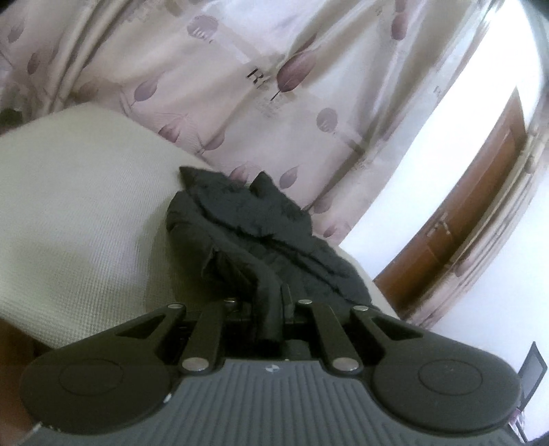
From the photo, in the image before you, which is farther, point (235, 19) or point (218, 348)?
point (235, 19)

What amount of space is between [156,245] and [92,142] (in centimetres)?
26.4

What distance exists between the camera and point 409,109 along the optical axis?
68.6 centimetres

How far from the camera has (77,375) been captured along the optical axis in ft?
0.145

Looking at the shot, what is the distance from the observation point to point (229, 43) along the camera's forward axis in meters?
0.534

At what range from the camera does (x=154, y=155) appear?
512 mm

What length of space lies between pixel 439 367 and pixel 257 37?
742mm

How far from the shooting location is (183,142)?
2.182 feet

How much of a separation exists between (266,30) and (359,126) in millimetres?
427

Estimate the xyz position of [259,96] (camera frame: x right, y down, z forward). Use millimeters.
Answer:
(-26, -339, 587)

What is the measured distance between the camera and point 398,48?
62.5 cm

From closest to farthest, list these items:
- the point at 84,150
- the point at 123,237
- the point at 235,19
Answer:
the point at 123,237
the point at 84,150
the point at 235,19

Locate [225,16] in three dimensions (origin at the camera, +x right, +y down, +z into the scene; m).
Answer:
(-0.117, -0.556, 0.482)

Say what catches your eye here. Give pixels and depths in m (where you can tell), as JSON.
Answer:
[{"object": "large black padded garment", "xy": [260, 232]}, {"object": "brown wooden door", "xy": [459, 225], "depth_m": 1.211}, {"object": "cream textured bed cover", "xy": [76, 206], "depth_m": 0.249}]

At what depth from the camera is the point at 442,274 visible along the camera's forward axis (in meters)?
1.322

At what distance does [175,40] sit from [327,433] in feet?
2.407

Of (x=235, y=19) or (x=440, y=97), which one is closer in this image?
(x=235, y=19)

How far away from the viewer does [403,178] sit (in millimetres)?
933
